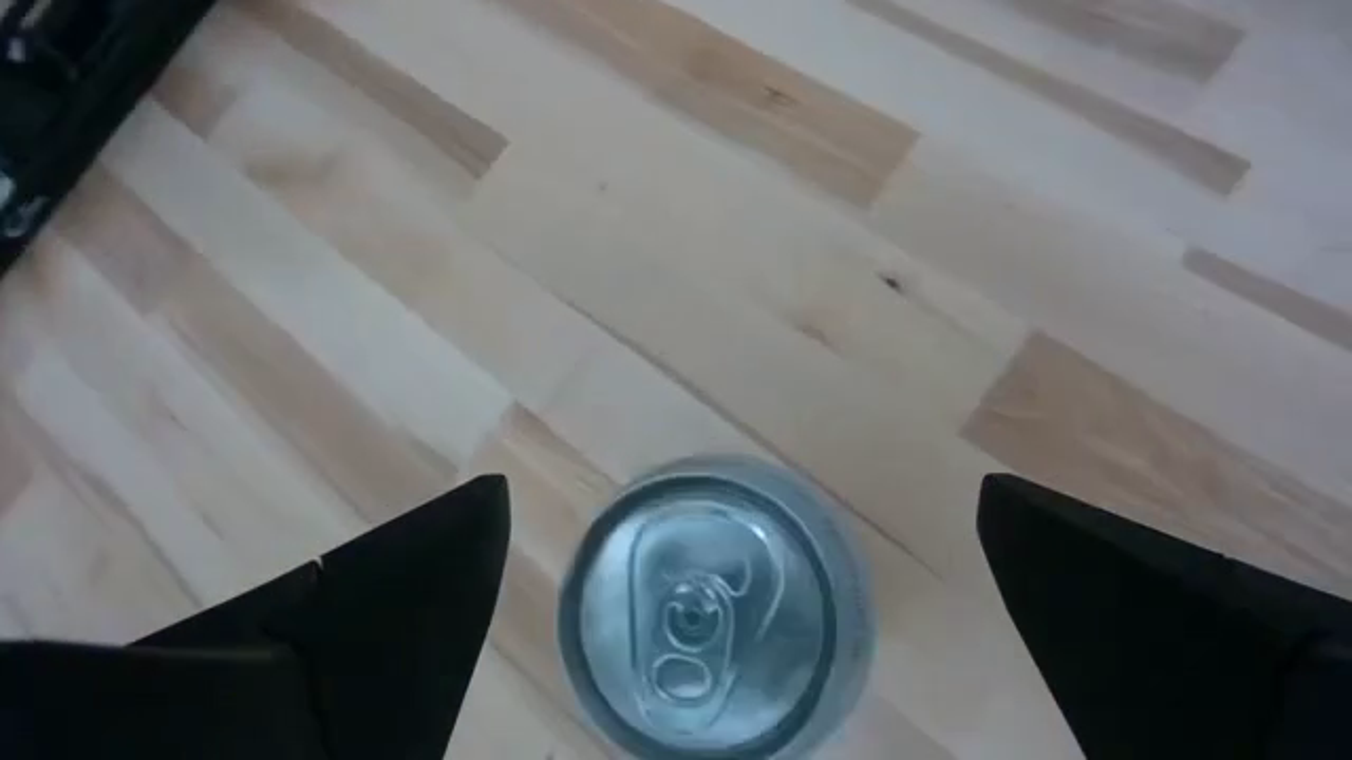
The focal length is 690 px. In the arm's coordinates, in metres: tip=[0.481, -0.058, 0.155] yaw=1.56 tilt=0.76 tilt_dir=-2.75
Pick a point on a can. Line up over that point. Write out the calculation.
Can: pixel (715, 611)
Going straight down, the gripper lands at: (776, 524)
Error right in the picture: about -0.013 m
Error up in the picture: about -0.015 m
Picture right, in the arm's axes = (cos(yaw), sin(yaw)) = (cos(1.56), sin(1.56)) = (0.011, 1.000)
Picture up, in the arm's axes = (-sin(yaw), cos(yaw)) = (-1.000, 0.011)
Move = error right * picture right + error up * picture up = -0.013 * (0.011, 1.000) + (-0.015) * (-1.000, 0.011) = (0.015, -0.013) m
Goal = tip + move = (0.481, -0.058) + (0.015, -0.013) = (0.496, -0.071) m
Length of the move = sqrt(0.015^2 + (-0.013)^2) = 0.01985 m
Lined up to begin with (within 0.02 m)? 0.01985 < 0.02, so yes
